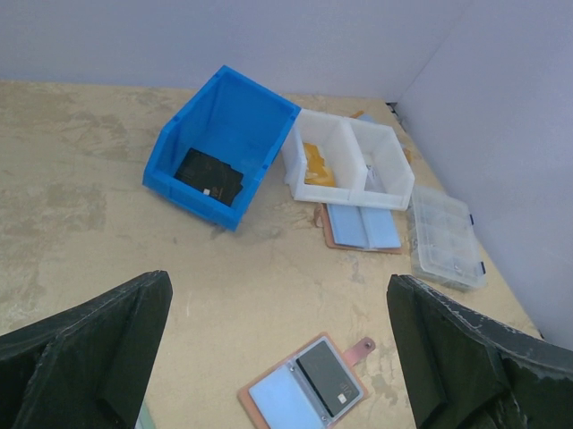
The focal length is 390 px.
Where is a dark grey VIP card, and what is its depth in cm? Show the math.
Location: (330, 382)
Endpoints: (310, 349), (347, 407)
Size in pixels = sqrt((347 - 310)^2 + (407 - 349)^2) = 69 px
Real size: about 8.8 cm
Depth = focal length * real size / size in pixels = 390 * 8.8 / 69 = 49.7 cm
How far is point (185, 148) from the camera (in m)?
0.641
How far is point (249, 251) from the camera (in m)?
0.596
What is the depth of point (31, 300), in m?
0.443
